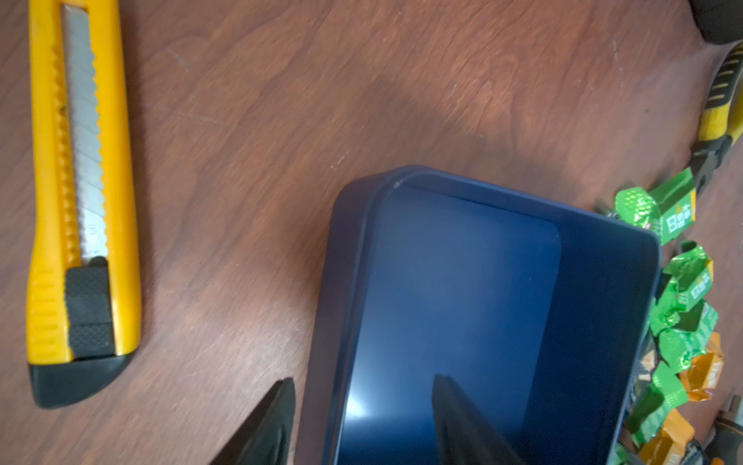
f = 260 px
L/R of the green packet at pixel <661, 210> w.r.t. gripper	right
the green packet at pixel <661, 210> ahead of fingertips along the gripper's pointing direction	14.0 centimetres
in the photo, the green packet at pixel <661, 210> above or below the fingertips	above
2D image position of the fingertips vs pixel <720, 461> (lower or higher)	higher
